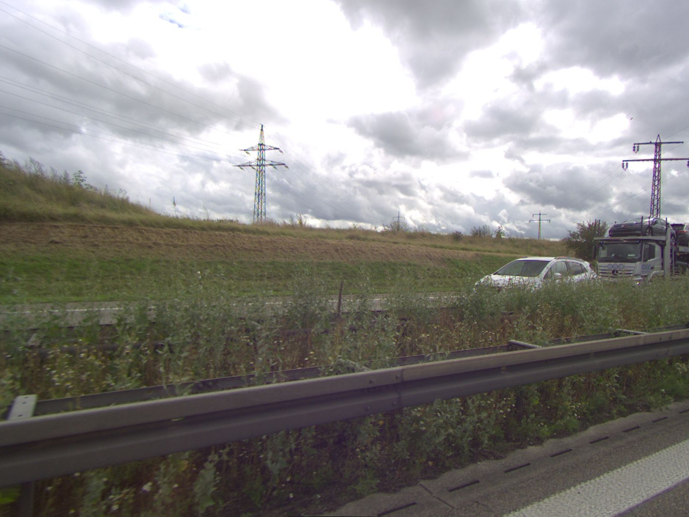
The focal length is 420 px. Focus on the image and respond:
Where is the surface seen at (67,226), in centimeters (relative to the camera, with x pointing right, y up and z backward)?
(-1177, 130, -1779)

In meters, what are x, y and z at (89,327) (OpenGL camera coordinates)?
(-2.33, -0.60, -3.82)

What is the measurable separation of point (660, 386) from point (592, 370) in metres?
1.23

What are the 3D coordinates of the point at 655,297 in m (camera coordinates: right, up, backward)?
(4.78, -0.58, -6.62)

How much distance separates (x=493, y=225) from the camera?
42573mm

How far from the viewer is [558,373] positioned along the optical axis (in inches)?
158

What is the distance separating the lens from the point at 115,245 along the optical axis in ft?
58.4

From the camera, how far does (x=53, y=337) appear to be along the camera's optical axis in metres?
3.64

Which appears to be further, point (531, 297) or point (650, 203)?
point (650, 203)

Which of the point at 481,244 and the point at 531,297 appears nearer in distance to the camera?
the point at 531,297

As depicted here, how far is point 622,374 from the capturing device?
5085mm

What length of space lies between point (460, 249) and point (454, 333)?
25404 mm

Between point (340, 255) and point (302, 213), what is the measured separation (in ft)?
30.5

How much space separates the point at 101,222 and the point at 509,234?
38.0 metres

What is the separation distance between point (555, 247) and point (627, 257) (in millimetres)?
23273

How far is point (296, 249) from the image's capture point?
22.3m

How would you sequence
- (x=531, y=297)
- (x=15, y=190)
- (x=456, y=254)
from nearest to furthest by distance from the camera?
1. (x=531, y=297)
2. (x=15, y=190)
3. (x=456, y=254)

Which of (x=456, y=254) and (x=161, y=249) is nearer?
(x=161, y=249)

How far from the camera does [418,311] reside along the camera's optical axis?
17.6ft

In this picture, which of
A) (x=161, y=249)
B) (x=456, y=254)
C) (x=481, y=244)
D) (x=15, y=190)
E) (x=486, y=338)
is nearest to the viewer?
(x=486, y=338)

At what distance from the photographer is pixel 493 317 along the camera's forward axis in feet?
17.6

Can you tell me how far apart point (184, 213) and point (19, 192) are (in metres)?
7.45

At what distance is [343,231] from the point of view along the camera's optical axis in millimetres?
29488
